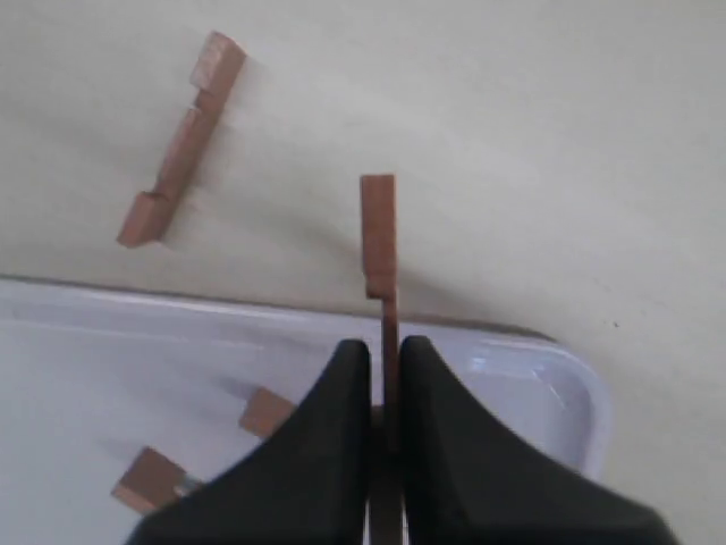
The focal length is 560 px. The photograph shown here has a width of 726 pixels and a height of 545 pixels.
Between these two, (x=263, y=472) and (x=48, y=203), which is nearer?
(x=263, y=472)

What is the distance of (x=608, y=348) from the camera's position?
217 millimetres

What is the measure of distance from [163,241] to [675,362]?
200 mm

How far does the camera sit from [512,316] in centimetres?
21.3

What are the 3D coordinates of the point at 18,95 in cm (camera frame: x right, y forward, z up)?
(-11.9, 19.6, 5.4)

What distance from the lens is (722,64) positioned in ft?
0.662

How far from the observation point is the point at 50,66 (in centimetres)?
19.5

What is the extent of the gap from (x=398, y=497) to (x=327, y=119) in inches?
5.24

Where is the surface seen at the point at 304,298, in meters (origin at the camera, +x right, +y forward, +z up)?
(-0.021, 0.209, -0.018)

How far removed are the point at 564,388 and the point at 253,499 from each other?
0.179 meters

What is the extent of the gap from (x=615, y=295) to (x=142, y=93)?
0.188 meters

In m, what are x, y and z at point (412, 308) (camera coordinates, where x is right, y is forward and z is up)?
(0.019, 0.211, -0.022)

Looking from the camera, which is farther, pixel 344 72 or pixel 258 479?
pixel 344 72

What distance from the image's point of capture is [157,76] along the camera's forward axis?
0.196m

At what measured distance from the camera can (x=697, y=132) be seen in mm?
205

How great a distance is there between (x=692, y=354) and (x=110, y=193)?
0.227 meters

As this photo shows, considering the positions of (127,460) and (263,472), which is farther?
(127,460)

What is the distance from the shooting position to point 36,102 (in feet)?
0.643

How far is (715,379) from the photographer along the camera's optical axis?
0.220 m

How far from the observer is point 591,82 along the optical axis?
0.660 ft

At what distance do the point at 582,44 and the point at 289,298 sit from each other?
13.9 cm
